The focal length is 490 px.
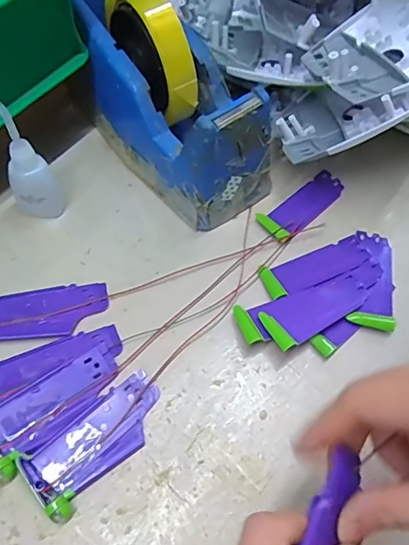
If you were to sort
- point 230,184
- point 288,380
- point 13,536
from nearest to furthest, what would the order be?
point 13,536 < point 288,380 < point 230,184

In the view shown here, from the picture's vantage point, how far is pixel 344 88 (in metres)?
0.34

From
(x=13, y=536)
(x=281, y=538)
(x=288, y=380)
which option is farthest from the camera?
(x=288, y=380)

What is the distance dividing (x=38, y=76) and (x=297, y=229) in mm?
215

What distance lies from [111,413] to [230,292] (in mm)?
113

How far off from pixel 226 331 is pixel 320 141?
15.7 centimetres

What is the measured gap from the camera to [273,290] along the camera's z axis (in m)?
0.34

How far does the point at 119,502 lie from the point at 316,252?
214 mm

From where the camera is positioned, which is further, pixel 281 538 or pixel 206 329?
pixel 206 329

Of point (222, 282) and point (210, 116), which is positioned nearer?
point (210, 116)

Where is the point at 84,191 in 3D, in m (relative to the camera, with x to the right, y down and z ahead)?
(-0.095, -0.064, 0.384)

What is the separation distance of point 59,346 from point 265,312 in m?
0.14

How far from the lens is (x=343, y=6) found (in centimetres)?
40.7

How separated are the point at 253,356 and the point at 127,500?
0.381 feet

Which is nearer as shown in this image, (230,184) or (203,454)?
(203,454)

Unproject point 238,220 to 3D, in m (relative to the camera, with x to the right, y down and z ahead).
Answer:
(0.026, -0.040, 0.376)

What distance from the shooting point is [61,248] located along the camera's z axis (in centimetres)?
36.1

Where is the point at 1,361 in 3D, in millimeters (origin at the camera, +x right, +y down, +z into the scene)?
(-131, 57, 310)

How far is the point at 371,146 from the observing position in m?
0.41

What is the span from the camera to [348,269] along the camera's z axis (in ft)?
1.15

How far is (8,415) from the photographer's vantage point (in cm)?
28.5

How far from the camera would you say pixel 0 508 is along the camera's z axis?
10.67 inches

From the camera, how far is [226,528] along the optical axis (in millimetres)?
272
